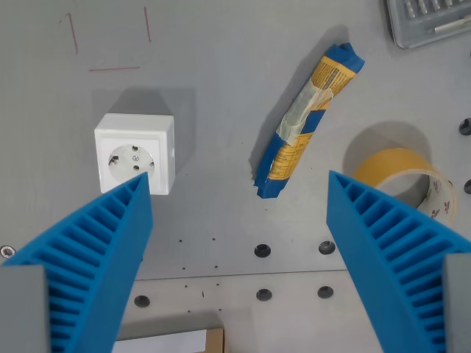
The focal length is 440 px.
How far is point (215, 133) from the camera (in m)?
0.432
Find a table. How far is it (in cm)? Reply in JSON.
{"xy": [221, 88], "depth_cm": 41.3}
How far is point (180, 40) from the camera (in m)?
0.394
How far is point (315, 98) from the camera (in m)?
0.381
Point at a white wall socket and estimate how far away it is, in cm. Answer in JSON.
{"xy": [135, 152], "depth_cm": 40.3}
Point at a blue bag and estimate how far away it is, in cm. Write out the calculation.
Pixel: (305, 121)
Endpoints: (256, 193), (351, 47)
Apparent span = sqrt((351 - 256)**2 + (193 - 47)**2) = 174 px
Actual span ~ 15.7 cm
Distance = focal length * actual span / apparent span = 440 * 15.7 / 174 = 39.7 cm
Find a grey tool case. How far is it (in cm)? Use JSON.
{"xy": [430, 22], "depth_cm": 37.6}
